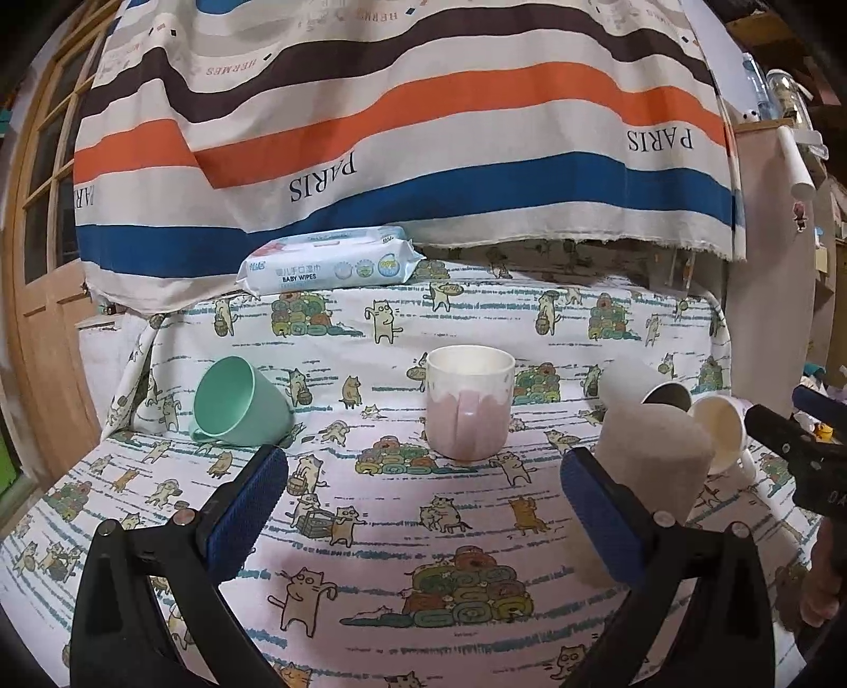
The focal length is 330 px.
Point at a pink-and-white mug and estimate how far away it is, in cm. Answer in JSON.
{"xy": [470, 405], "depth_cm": 26.2}
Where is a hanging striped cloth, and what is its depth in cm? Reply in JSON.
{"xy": [403, 133], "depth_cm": 34.6}
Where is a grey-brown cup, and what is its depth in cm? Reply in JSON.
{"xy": [648, 466], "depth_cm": 12.1}
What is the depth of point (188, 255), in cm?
31.0
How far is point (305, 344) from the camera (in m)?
0.356
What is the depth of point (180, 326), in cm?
32.9
